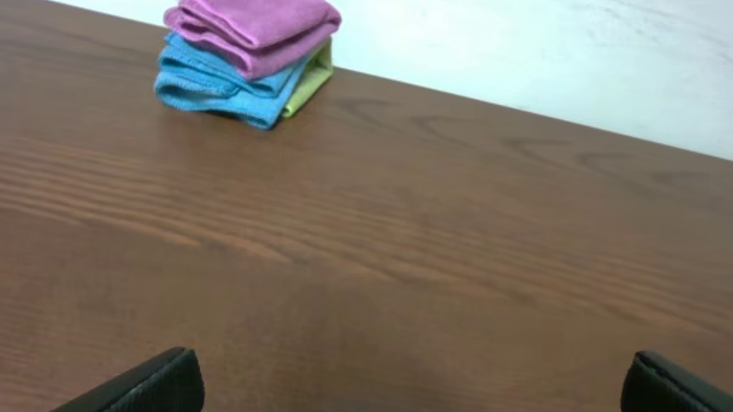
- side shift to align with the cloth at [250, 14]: Left 143 mm
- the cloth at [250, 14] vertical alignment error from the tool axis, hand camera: Up 51 mm
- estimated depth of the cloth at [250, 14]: 411 mm
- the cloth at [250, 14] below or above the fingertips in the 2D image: Above
